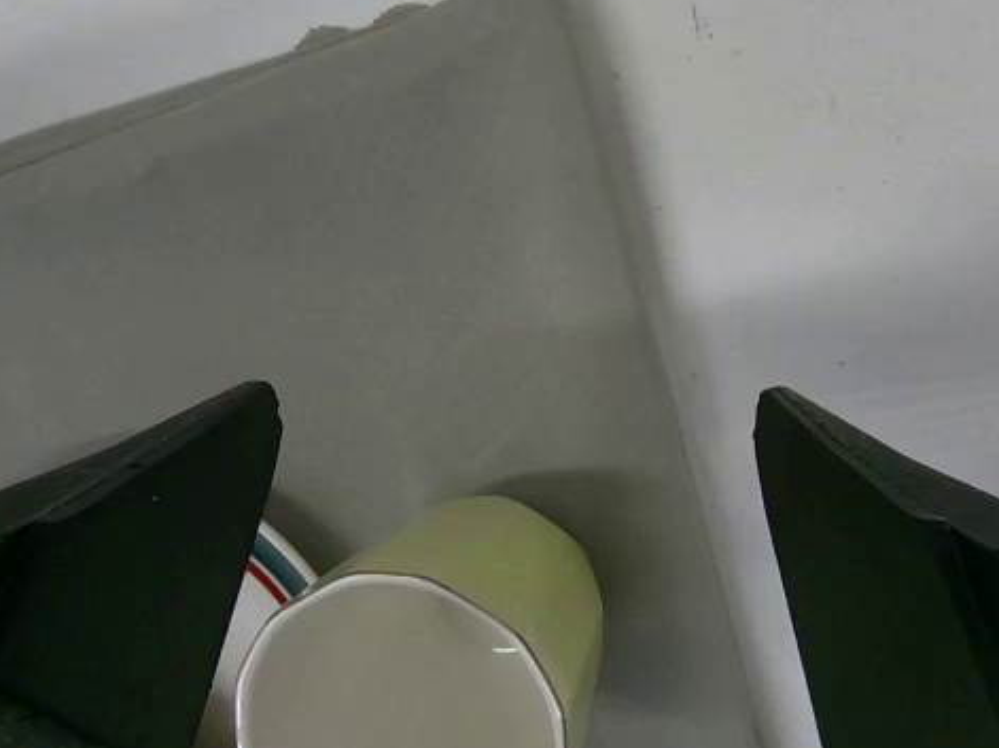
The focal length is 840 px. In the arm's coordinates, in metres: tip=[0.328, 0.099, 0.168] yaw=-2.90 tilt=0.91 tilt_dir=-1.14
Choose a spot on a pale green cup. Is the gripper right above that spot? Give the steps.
Pale green cup: at (421, 687)
Where the gripper would land: (626, 361)
Offset right in the picture ≈ -0.059 m
Offset up in the picture ≈ -0.101 m
Picture right, in the arm's axes = (cos(yaw), sin(yaw)) = (cos(-2.90), sin(-2.90)) = (-0.971, -0.239)
Picture up, in the arm's axes = (-sin(yaw), cos(yaw)) = (0.239, -0.971)
Move = offset right · picture right + offset up · picture up = -0.059 · (-0.971, -0.239) + (-0.101) · (0.239, -0.971) = (0.033, 0.112) m
New position = tip + move = (0.328, 0.099) + (0.033, 0.112) = (0.361, 0.211) m
Length of the move = √(0.033² + 0.112²) = 0.117 m
Lined up (within 0.02 m)? 0.117 ≥ 0.02, so no
